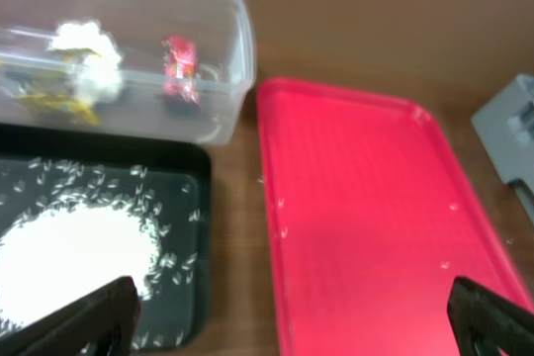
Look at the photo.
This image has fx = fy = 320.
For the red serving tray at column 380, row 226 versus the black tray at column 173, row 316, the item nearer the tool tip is the black tray.
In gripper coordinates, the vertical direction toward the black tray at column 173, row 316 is down.
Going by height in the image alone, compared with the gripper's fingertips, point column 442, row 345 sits lower.
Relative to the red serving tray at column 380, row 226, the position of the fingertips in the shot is lower.
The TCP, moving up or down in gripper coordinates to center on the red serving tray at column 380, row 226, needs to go 143 mm down.
